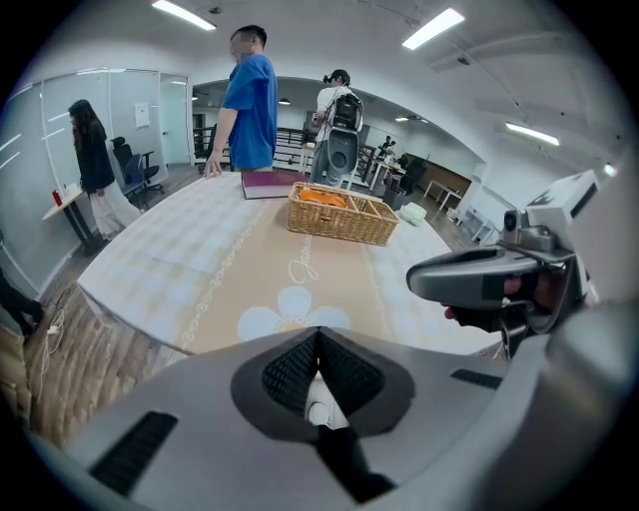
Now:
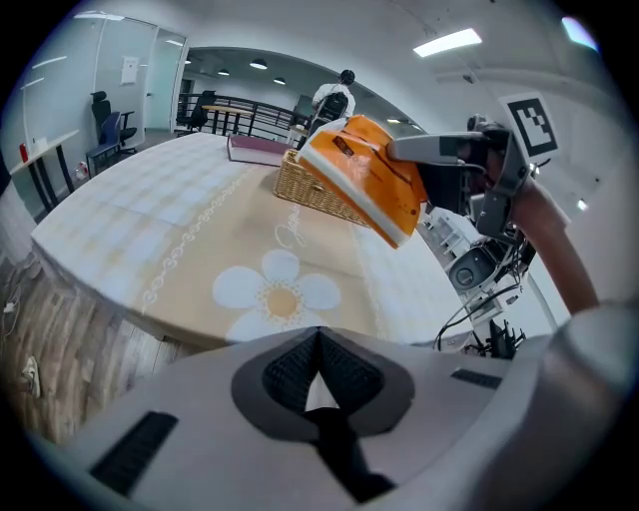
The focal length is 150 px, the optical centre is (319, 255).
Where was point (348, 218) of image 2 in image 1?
[361, 240]
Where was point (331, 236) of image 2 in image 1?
[343, 263]
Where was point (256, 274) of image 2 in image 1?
[272, 312]
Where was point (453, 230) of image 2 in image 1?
[483, 222]
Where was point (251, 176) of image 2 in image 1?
[265, 212]
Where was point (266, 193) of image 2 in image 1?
[280, 228]
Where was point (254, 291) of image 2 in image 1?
[271, 328]
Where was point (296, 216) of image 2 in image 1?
[308, 248]
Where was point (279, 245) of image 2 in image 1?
[292, 281]
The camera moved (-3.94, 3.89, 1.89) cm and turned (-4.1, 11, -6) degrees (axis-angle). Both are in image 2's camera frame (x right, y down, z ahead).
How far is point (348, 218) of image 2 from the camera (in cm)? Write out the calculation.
Match in image 1: (361, 240)
Lens distortion: small
Without the rotation = (361, 240) rotated by (4.1, -11, 6) degrees = (333, 233)
Disparity in x = 333 - 348 = -15 px
Pixels from centre = 333 - 319 = 14 px
Depth = (focal length * move right - pixels from centre * move ahead) / disparity = (150 * (-3.94) - 14 * 1.89) / (-15) = (-591 - 26.46) / (-15) = -617.46 / (-15) = 41.2 cm
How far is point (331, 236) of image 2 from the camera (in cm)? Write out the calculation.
Match in image 1: (343, 263)
Lens distortion: small
Without the rotation = (343, 263) rotated by (4.1, -11, 6) degrees = (314, 253)
Disparity in x = 314 - 331 = -17 px
Pixels from centre = 314 - 319 = -5 px
Depth = (focal length * move right - pixels from centre * move ahead) / disparity = (150 * (-3.94) - (-5) * 1.89) / (-17) = (-591 - (-9.45)) / (-17) = -581.55 / (-17) = 34.2 cm
